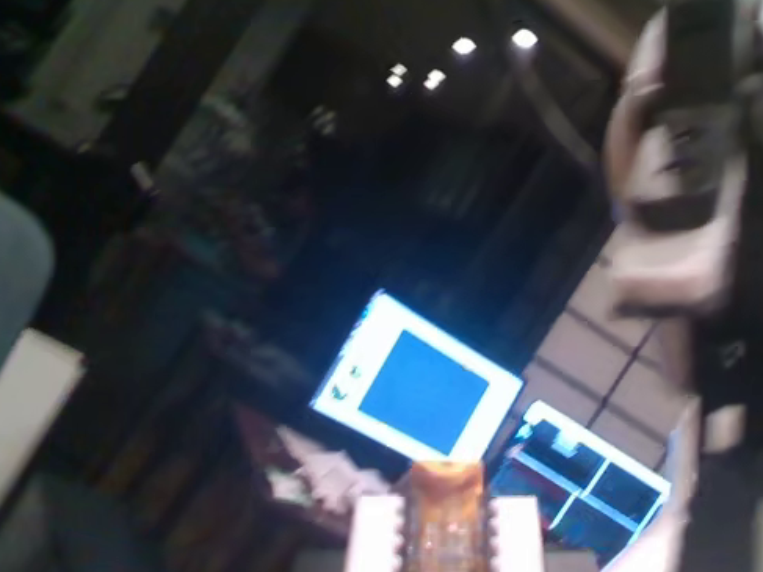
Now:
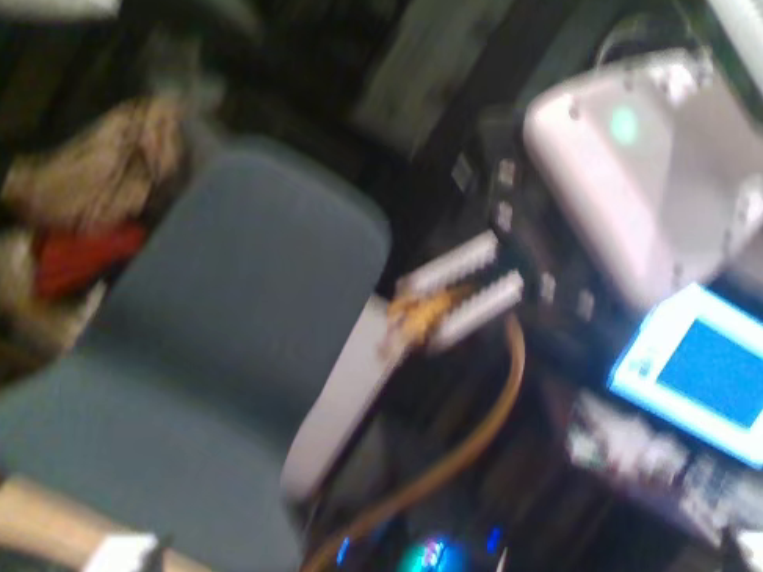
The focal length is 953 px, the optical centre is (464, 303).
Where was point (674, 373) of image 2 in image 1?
[379, 394]
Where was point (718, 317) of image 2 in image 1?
[421, 330]
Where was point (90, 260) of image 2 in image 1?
out of view
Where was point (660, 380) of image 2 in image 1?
[364, 402]
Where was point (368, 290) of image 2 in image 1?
[22, 319]
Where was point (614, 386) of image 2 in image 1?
[317, 407]
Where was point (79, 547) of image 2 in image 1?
out of view
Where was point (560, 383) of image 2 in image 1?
[257, 413]
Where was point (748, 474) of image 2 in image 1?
hidden
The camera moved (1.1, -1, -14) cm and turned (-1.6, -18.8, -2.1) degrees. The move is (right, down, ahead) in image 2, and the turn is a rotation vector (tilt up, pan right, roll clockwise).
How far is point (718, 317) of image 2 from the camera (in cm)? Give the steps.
Same point in image 1: (421, 330)
Lens distortion: small
With the camera's turn undone = (421, 330) rotated by (1.6, 18.8, 2.1) degrees = (741, 308)
Parallax in x = 741 - 718 = 23 px
Pixels from centre = 741 - 464 = 277 px
Depth = (focal length * move right - pixels from centre * move ahead) / parallax = (953 * 1.1 - 277 * (-14)) / 23 = (1048.3 - (-3878)) / 23 = 4926.3 / 23 = 214.2 cm
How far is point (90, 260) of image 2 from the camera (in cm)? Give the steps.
Same point in image 1: out of view, so can't triangulate
Estimated depth ≈ 190.2 cm
